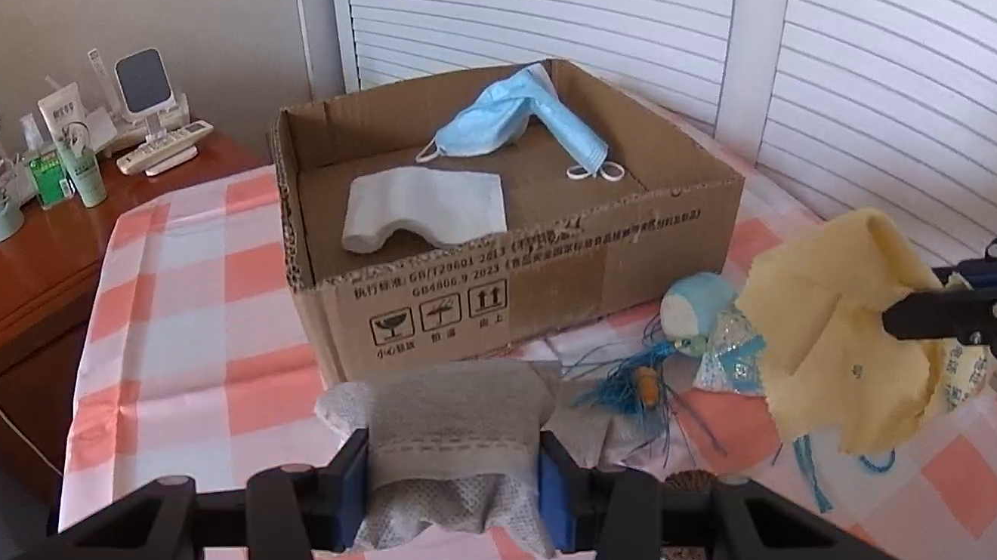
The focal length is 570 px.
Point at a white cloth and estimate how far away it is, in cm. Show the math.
Location: (422, 211)
Endpoints: (345, 213), (503, 200)
Size in pixels = √((503 − 345)² + (213 − 200)²) = 159 px
True size ≈ 10.8 cm
Distance from the camera = focal length × true size ÷ size in pixels = 570 × 10.8 ÷ 159 = 38.7 cm
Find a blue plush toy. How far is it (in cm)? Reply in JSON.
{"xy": [689, 317], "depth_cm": 28.0}
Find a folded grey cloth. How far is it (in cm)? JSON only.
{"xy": [452, 407], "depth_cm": 14.5}
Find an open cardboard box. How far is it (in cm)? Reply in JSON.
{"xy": [516, 294], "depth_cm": 28.4}
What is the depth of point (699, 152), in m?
0.321
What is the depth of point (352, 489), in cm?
11.4
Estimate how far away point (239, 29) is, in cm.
87.2
